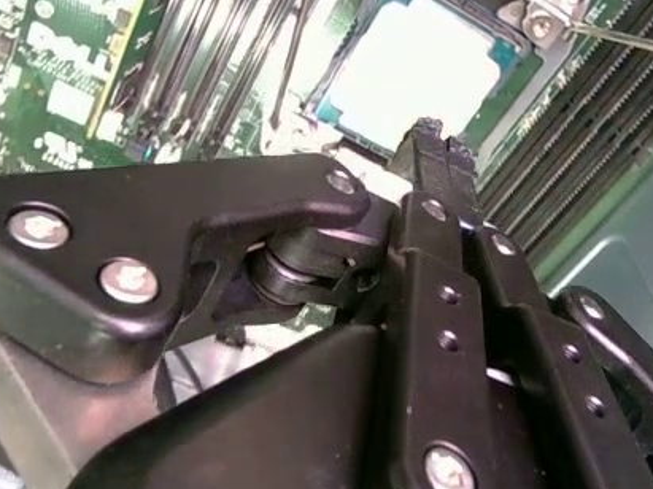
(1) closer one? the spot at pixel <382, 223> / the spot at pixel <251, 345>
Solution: the spot at pixel <382, 223>
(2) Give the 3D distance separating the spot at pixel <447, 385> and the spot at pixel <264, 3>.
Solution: 14.9 centimetres
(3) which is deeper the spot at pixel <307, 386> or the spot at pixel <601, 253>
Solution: the spot at pixel <601, 253>
